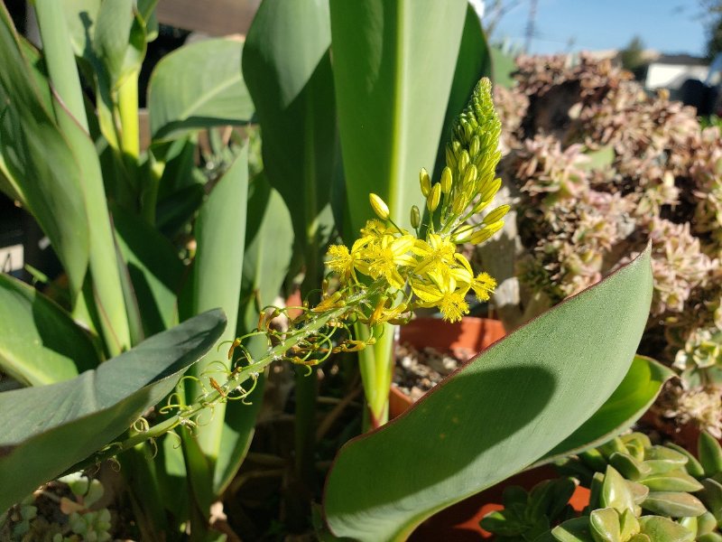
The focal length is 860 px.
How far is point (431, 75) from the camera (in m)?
0.44
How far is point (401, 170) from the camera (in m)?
0.44
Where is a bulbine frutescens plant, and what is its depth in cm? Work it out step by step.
Pixel: (375, 274)
Opposite edges: (87, 462), (498, 133)
Span in the image = sqrt((498 - 87)^2 + (462 - 133)^2) = 526 px
Real span: about 22.1 cm
Depth = focal length * real span / span in the image = 860 * 22.1 / 526 = 36.1 cm
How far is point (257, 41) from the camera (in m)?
0.48
